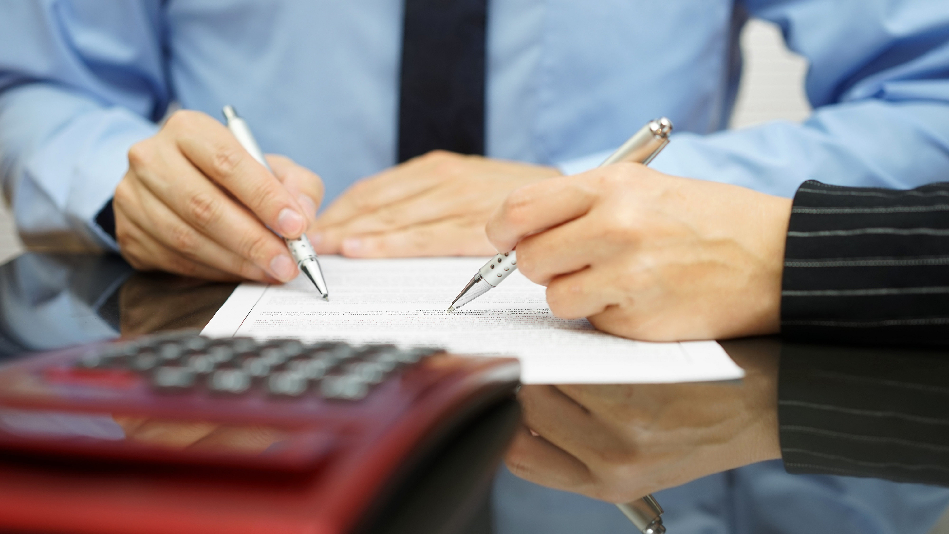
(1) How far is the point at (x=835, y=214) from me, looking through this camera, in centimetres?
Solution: It's about 41.5 centimetres away.
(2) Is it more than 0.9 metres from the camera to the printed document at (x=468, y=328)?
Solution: no
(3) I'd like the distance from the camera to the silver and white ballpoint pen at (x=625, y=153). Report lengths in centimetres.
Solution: Approximately 43.9 centimetres.
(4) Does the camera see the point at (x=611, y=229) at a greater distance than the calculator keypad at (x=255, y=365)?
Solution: yes
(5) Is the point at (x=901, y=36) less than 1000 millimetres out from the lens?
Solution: yes
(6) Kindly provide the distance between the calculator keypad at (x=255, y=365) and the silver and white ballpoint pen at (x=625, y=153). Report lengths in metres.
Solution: 0.222 metres
